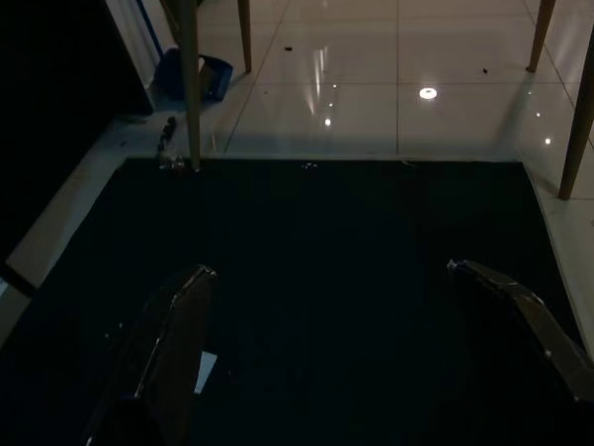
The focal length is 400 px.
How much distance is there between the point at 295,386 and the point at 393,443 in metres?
0.22

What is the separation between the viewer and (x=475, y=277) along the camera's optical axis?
3.74 inches

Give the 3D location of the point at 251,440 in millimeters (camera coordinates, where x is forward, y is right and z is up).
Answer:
(778, -87, -420)

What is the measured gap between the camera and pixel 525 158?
118.7 centimetres

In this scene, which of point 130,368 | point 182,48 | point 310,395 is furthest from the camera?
point 182,48

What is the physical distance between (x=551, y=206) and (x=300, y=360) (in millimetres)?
777

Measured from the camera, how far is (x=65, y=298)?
1.03m

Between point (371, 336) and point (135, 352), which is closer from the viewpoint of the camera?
point (135, 352)

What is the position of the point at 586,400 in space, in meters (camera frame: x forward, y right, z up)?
(0.062, 0.046, -0.028)

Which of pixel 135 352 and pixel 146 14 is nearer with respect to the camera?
pixel 135 352

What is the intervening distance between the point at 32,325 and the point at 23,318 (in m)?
0.04

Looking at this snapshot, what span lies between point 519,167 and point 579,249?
0.30 m

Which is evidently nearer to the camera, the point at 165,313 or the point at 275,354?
the point at 165,313

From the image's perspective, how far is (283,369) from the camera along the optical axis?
85.5 cm

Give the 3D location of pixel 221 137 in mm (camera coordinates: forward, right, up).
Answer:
(1402, -257, 292)

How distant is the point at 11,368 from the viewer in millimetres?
925

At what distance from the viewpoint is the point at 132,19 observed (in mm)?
1406

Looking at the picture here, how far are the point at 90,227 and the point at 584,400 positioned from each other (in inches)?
50.78

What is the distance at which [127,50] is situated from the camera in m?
1.39

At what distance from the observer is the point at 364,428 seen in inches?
30.05

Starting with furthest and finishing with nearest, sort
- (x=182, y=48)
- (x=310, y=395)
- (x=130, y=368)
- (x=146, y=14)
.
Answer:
(x=146, y=14), (x=182, y=48), (x=310, y=395), (x=130, y=368)

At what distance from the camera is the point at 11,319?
0.99 meters

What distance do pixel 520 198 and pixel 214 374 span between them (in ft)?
2.96
